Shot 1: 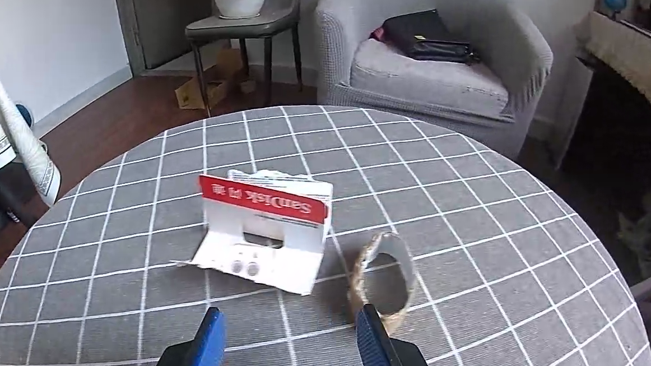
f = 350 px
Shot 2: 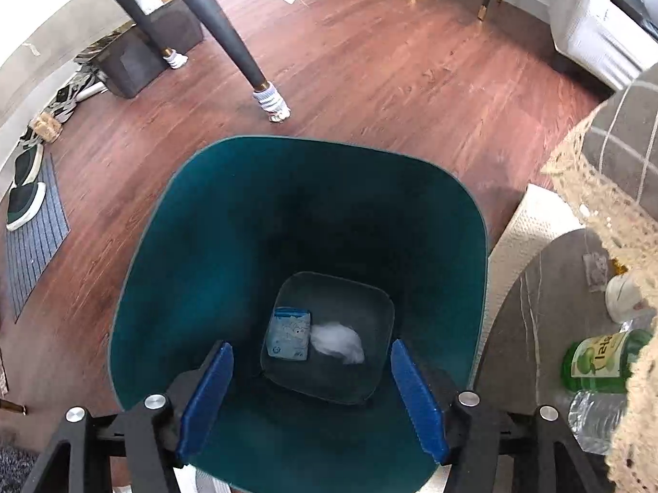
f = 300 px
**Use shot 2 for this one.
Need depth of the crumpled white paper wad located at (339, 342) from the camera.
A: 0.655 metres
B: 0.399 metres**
B

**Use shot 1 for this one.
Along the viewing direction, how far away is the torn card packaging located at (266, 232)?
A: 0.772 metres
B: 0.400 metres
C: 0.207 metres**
C

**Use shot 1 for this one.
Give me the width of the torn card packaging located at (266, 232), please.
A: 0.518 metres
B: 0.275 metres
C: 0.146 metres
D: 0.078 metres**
D

